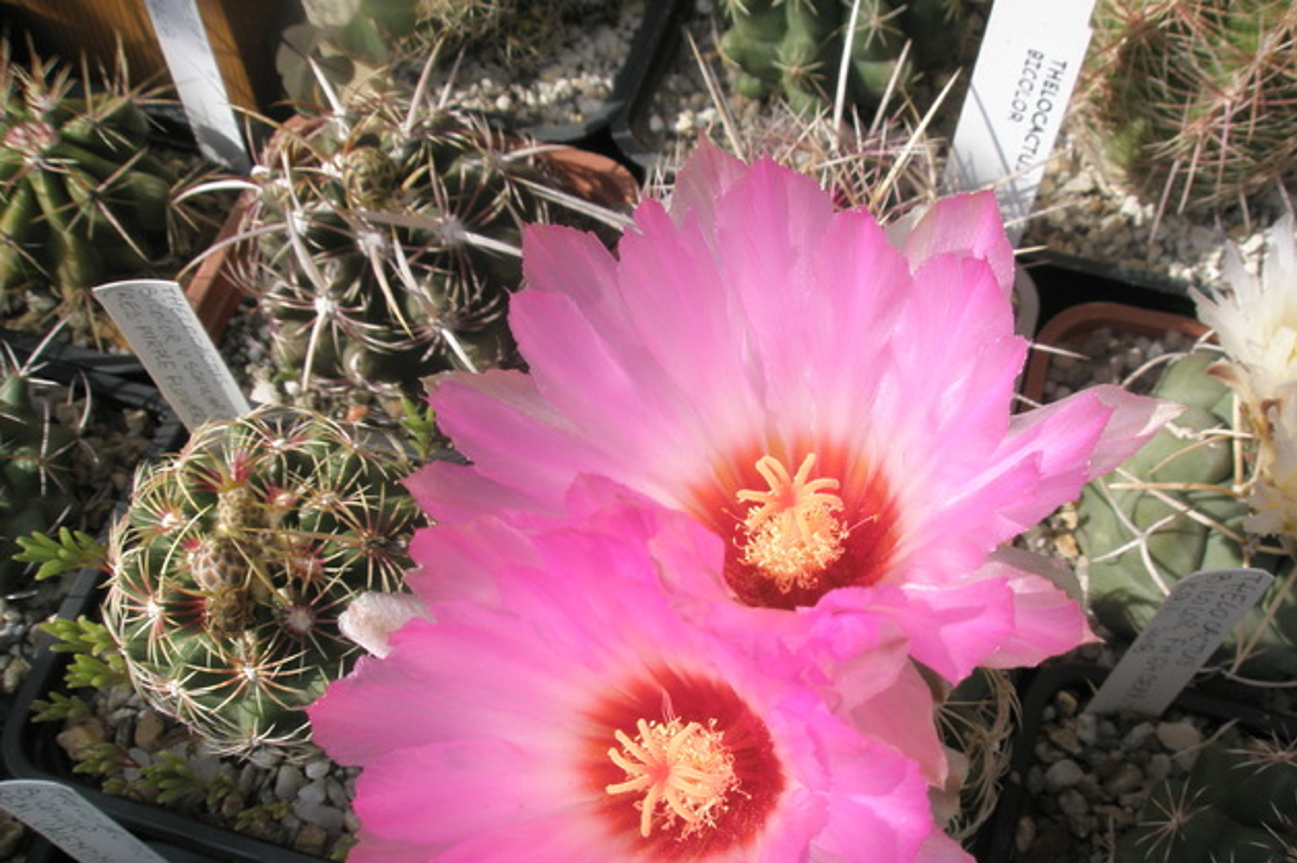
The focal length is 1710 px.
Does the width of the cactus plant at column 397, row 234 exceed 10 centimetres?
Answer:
Nope.
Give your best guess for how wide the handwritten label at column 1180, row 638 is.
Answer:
1.0 centimetres.
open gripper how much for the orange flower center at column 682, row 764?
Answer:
2.4 centimetres.
